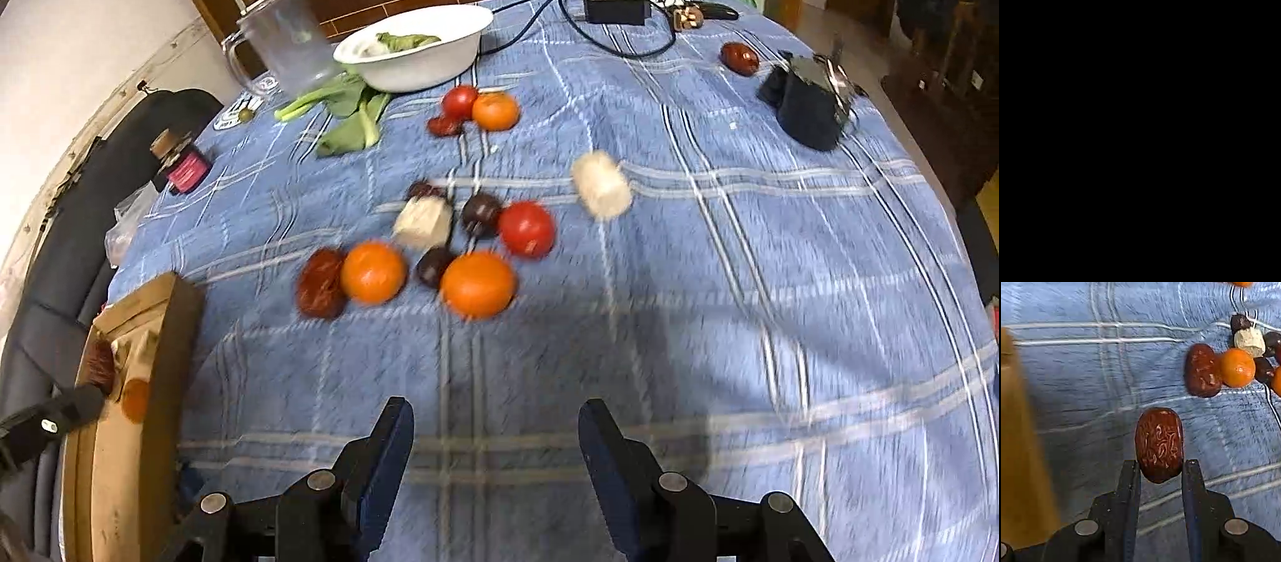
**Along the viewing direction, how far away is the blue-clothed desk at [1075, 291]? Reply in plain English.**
Around 9.4 in.

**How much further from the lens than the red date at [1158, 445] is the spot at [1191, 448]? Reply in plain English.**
The spot at [1191, 448] is farther by 3.8 in.

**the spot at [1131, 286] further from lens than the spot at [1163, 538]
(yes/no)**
yes

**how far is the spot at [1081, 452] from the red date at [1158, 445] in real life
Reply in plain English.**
Just about 3.4 in.

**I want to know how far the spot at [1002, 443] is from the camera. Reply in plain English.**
Roughly 7.1 in.

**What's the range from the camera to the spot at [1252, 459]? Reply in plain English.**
Somewhere near 9.0 in.

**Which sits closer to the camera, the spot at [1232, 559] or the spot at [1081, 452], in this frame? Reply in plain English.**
The spot at [1232, 559] is closest.

